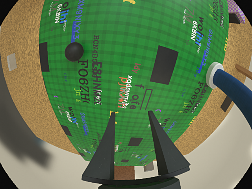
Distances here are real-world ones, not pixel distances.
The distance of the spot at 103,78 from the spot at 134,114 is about 144 mm.
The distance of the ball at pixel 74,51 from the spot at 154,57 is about 167 mm.
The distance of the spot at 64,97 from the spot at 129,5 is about 308 mm.
